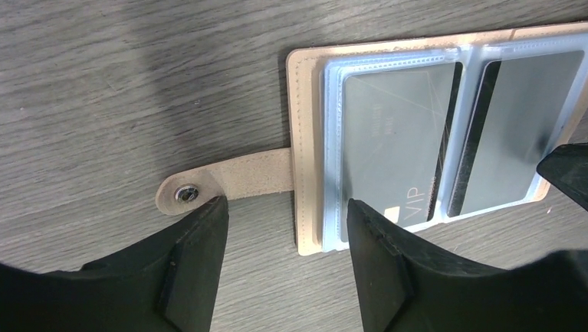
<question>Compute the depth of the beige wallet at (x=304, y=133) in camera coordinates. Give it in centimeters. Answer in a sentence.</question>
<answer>The beige wallet at (x=304, y=133) sits 14.0cm from the camera.</answer>
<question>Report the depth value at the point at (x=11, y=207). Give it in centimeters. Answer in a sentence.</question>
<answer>From the lens, the point at (x=11, y=207) is about 12.7cm away.</answer>
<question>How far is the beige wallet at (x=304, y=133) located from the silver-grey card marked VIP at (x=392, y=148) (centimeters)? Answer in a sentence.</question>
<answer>The distance of the beige wallet at (x=304, y=133) from the silver-grey card marked VIP at (x=392, y=148) is about 4.2cm.</answer>
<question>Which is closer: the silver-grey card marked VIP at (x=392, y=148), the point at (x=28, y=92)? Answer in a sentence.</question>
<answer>Weighing the silver-grey card marked VIP at (x=392, y=148) against the point at (x=28, y=92) for camera distance, the nearer is the point at (x=28, y=92).</answer>
